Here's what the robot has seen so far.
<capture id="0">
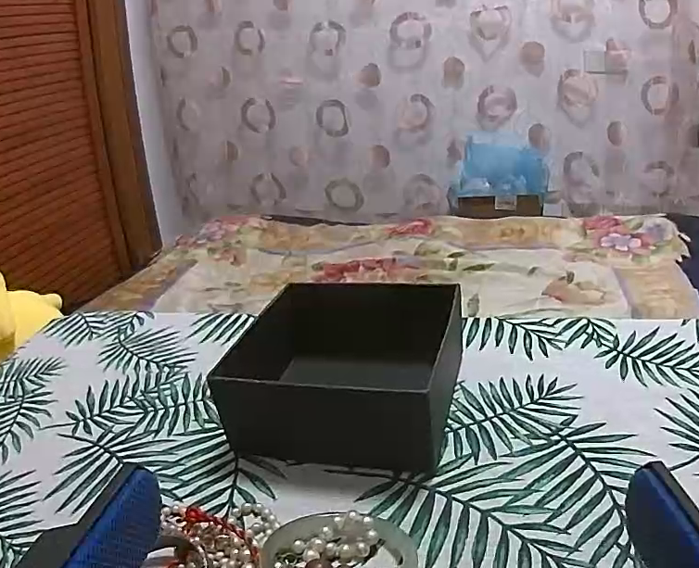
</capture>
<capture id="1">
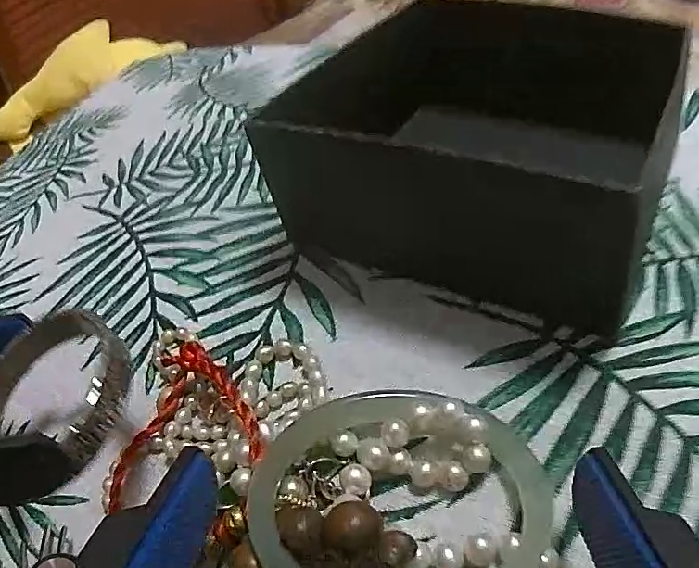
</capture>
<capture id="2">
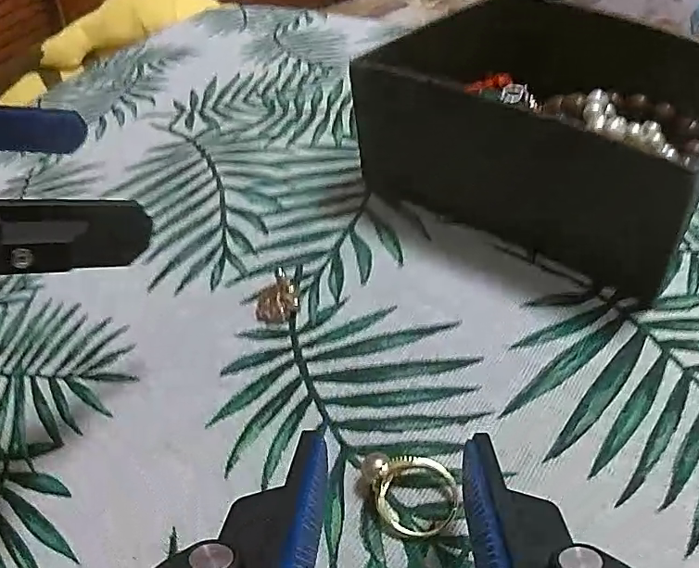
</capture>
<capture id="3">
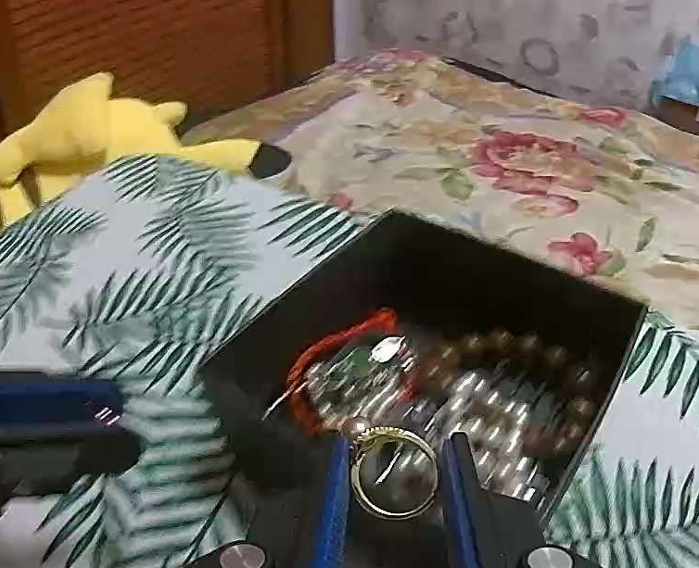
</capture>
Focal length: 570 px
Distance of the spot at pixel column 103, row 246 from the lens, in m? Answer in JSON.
{"answer_m": 0.37}

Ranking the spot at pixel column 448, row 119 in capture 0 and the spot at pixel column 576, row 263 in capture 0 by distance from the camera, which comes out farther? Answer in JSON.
{"answer": "spot at pixel column 448, row 119 in capture 0"}

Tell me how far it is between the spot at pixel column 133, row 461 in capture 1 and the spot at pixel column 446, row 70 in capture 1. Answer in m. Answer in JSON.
{"answer_m": 0.22}

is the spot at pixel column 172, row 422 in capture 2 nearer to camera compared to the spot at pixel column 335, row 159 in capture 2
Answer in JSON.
{"answer": true}

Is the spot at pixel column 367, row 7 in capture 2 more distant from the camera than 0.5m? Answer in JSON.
{"answer": true}

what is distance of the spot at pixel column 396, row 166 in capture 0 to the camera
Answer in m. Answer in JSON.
{"answer_m": 2.23}

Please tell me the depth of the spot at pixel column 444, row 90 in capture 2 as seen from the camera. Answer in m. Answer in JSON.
{"answer_m": 0.18}

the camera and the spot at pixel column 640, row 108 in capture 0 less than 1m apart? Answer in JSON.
{"answer": false}

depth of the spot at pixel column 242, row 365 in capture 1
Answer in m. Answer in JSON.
{"answer_m": 0.19}

